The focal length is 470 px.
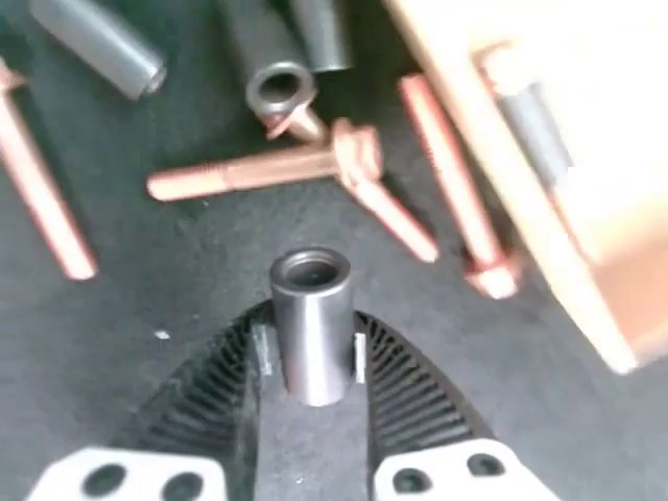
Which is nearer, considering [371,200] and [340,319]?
[340,319]

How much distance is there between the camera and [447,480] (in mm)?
74

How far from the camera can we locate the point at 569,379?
0.649 ft

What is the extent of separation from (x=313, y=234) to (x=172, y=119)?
0.059m

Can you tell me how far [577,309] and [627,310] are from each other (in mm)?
25

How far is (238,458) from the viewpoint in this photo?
8.1 centimetres

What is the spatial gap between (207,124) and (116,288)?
7.4cm

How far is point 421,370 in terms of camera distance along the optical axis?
0.105 metres

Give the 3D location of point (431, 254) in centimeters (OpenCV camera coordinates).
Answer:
(3.0, 0.1, 16.4)

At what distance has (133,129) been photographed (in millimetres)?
150

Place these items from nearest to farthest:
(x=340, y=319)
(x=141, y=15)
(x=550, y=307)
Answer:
1. (x=340, y=319)
2. (x=141, y=15)
3. (x=550, y=307)

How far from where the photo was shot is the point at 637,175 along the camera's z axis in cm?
15.5

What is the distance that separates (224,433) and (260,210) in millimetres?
91

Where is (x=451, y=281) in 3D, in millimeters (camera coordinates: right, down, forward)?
(39, 11, 176)

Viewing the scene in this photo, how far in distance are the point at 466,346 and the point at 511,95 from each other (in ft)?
0.329

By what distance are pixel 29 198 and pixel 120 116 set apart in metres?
0.041

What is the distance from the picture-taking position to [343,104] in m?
0.147

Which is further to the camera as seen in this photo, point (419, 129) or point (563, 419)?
point (563, 419)

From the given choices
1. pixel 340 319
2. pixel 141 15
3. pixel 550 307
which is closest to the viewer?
pixel 340 319

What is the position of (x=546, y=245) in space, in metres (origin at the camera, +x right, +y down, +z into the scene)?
(0.054, -0.001, 0.127)

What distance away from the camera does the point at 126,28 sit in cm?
12.7

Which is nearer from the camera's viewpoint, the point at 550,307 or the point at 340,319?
the point at 340,319

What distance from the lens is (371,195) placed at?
14.9cm
